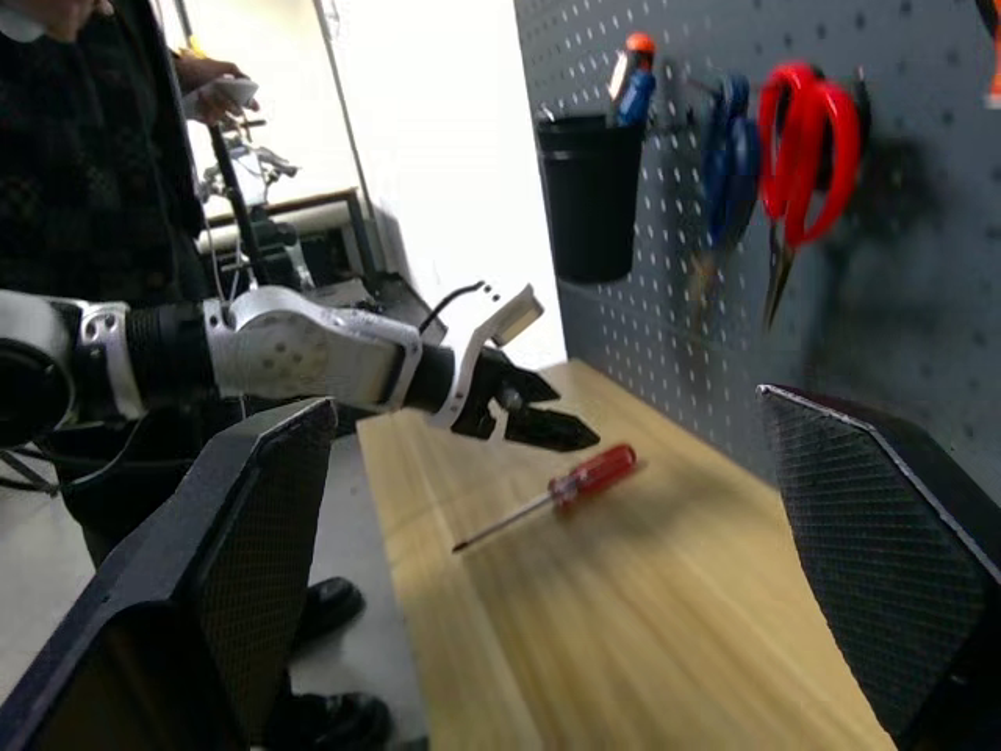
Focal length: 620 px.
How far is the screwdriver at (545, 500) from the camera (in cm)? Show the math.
Actual span ≈ 18.0 cm
Edge pixels: (453, 550), (635, 453)
Apparent span = √((635 - 453)² + (550 - 453)²) = 206 px
Distance from the camera = focal length × actual span / apparent span = 620 × 18.0 / 206 = 54.2 cm
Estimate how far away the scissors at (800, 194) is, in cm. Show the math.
Actual span ≈ 4.5 cm
Edge pixels: (763, 195), (851, 194)
Apparent span = √((851 - 763)² + (195 - 194)²) = 88 px
Distance from the camera = focal length × actual span / apparent span = 620 × 4.5 / 88 = 31.7 cm
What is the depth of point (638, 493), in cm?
51.1
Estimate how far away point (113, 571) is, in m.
0.06
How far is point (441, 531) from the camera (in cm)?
52.0
